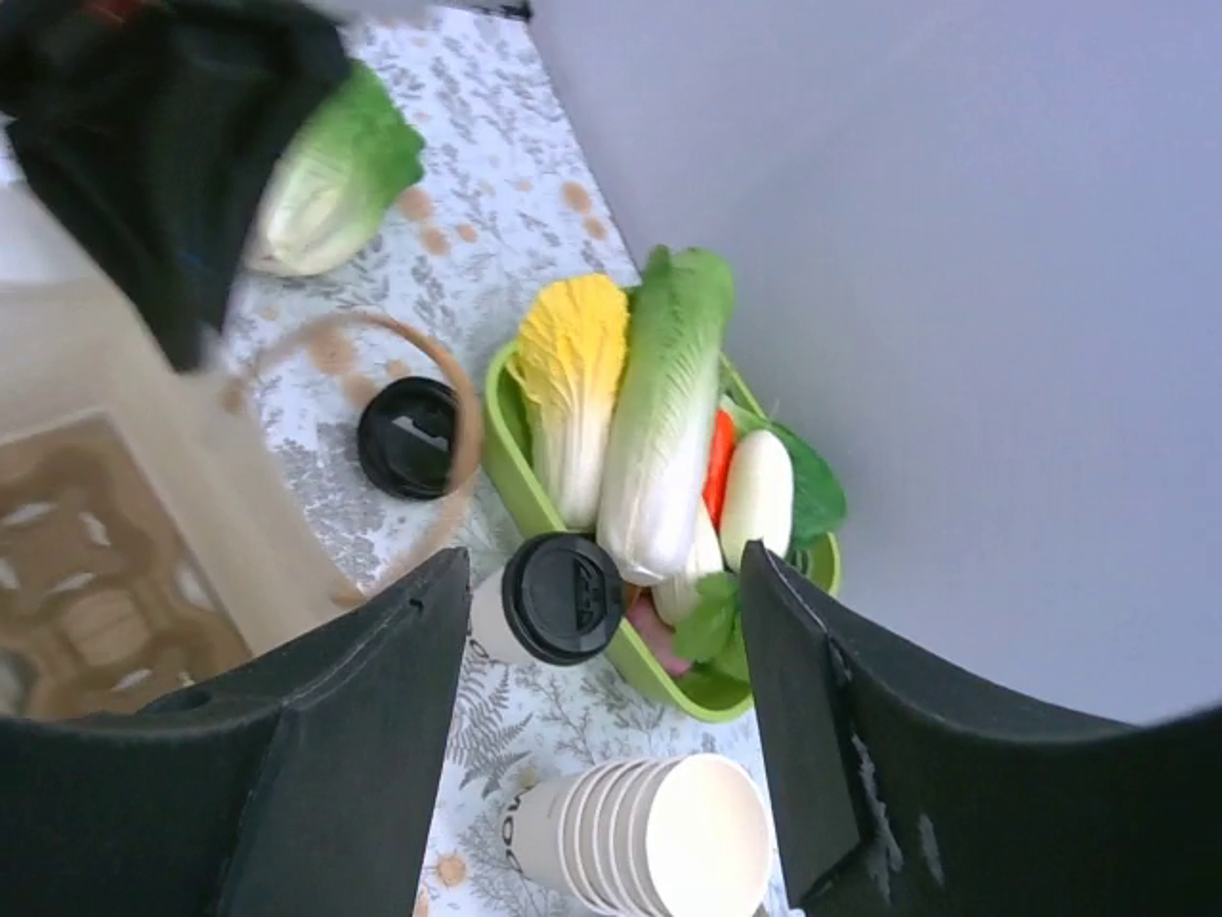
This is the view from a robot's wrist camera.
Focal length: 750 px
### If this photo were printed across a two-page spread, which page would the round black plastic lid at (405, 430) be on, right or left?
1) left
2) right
1) left

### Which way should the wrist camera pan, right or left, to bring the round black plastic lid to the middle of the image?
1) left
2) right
1) left

